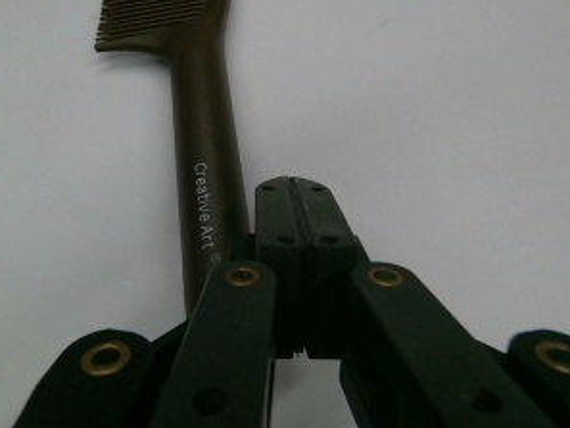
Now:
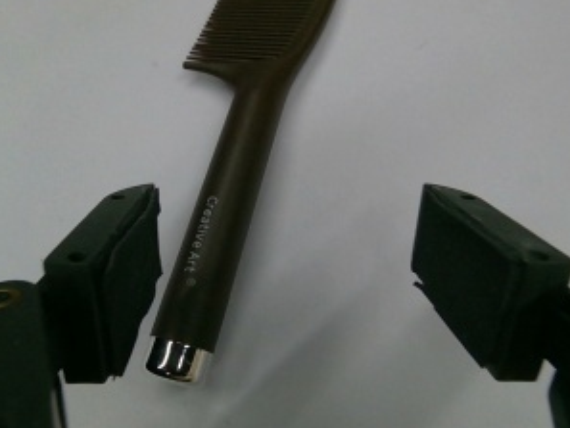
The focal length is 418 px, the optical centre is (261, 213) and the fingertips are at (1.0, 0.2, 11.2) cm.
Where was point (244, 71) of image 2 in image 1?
[170, 36]
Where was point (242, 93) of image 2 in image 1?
[181, 54]
